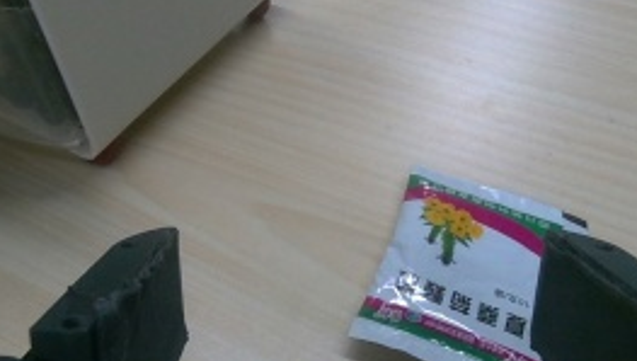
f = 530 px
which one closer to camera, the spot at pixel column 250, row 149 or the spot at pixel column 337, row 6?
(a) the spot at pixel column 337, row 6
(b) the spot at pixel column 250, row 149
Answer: b
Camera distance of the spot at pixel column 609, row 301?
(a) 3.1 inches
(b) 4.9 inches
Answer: a
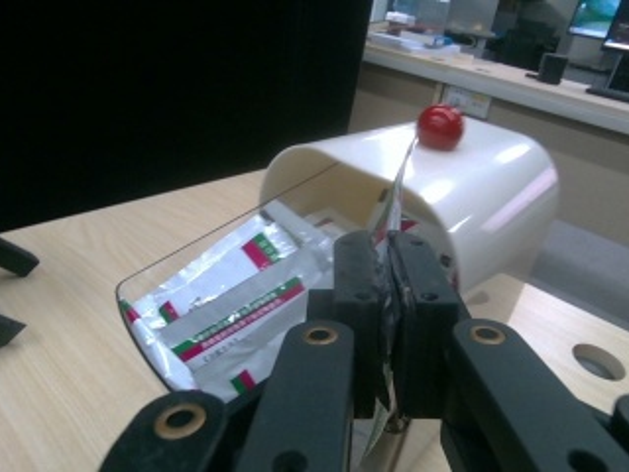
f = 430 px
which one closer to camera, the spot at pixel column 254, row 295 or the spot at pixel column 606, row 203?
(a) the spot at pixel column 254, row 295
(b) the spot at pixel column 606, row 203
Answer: a
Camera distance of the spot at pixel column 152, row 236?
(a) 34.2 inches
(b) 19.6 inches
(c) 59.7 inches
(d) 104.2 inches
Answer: b
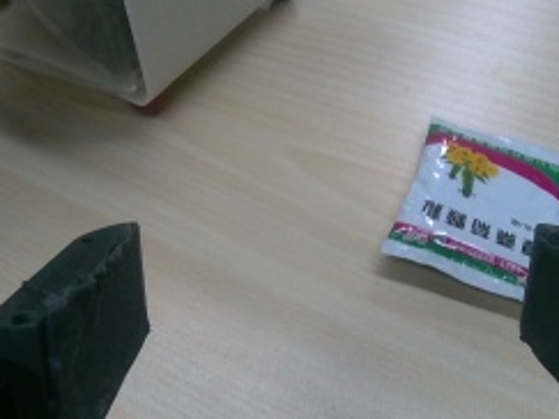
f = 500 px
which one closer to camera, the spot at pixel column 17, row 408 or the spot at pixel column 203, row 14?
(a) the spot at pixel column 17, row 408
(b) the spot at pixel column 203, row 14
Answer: a
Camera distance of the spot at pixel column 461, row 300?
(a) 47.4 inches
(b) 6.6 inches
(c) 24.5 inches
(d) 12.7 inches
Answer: b
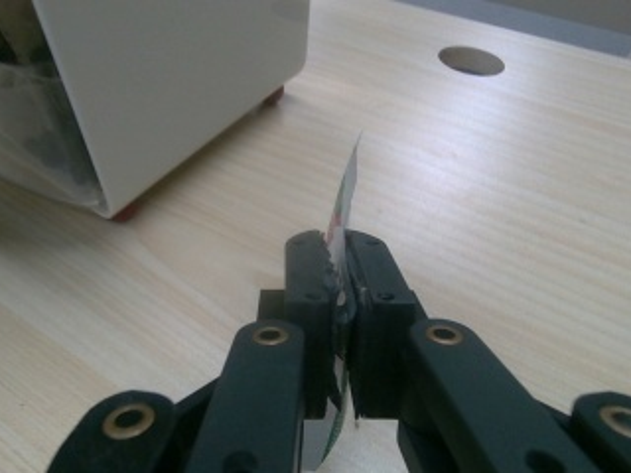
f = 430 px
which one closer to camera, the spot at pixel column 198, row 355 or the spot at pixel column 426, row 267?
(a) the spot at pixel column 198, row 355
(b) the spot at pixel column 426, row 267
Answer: a
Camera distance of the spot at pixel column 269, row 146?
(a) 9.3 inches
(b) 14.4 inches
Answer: a
